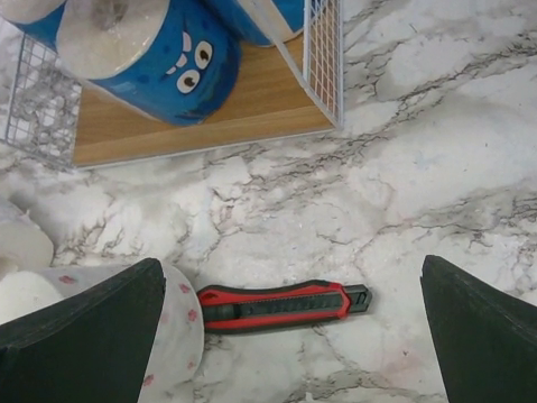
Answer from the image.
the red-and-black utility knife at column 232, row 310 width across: 31 mm.
